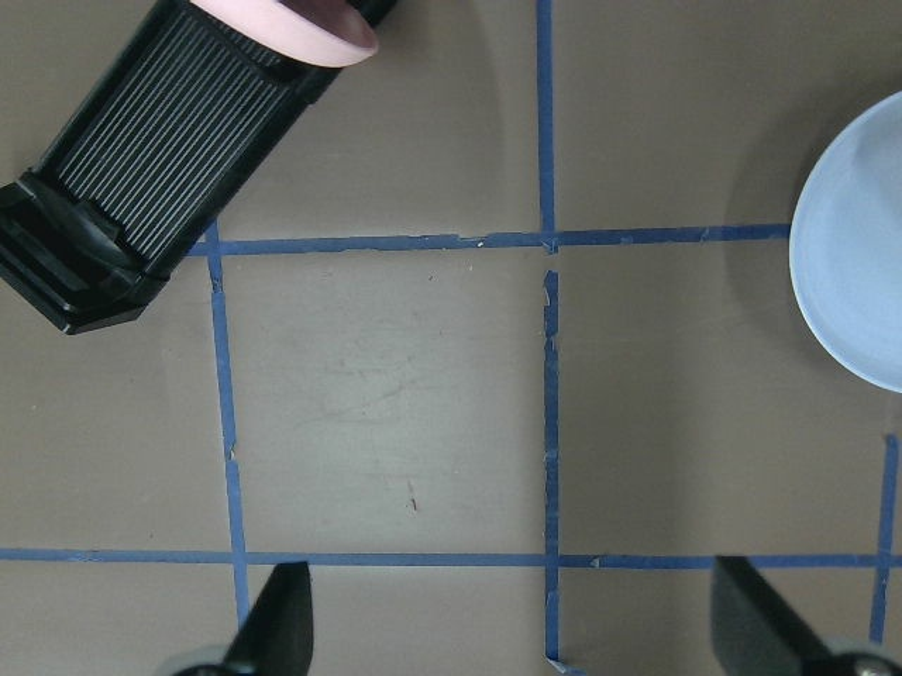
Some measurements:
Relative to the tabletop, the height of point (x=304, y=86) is 21 millimetres.
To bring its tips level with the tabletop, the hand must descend 313 millimetres.
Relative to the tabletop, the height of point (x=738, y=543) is 0 millimetres.
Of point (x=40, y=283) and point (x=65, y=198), point (x=40, y=283) is higher.
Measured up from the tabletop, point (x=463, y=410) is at 0 millimetres.
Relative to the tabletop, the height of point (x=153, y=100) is 16 millimetres.
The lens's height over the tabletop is 462 millimetres.
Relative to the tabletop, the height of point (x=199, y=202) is 15 millimetres.
